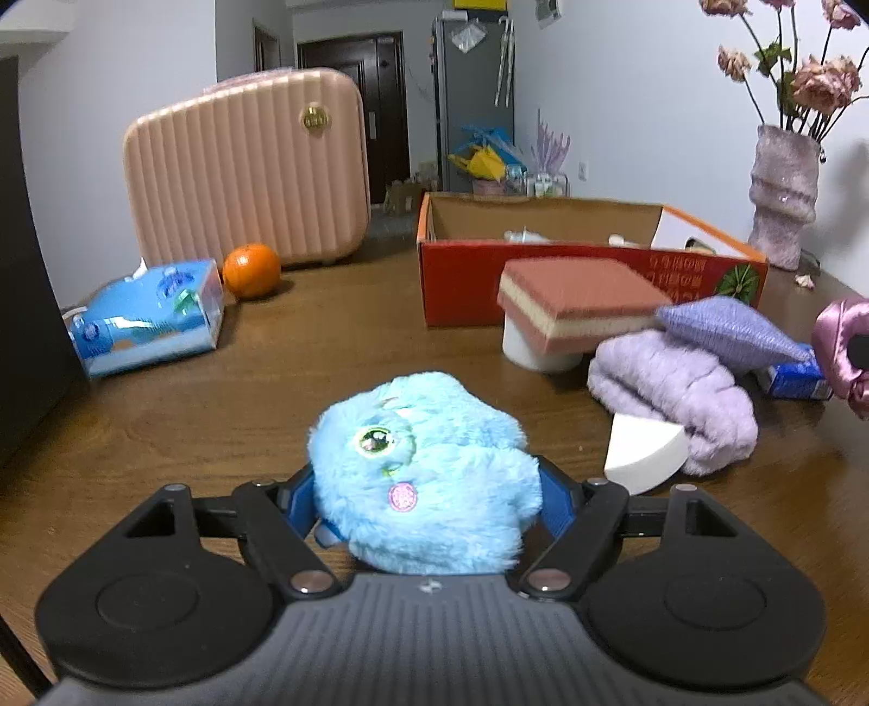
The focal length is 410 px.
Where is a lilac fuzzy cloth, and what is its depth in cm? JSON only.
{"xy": [674, 391], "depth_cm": 17.4}
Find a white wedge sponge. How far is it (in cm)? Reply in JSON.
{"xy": [644, 451], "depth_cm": 16.3}
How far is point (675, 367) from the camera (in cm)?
18.3
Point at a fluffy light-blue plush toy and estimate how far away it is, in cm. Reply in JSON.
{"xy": [424, 478], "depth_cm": 11.8}
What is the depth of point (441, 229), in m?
0.488
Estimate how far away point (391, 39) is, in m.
3.367
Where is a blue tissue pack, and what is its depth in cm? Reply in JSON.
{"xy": [150, 315], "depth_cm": 26.9}
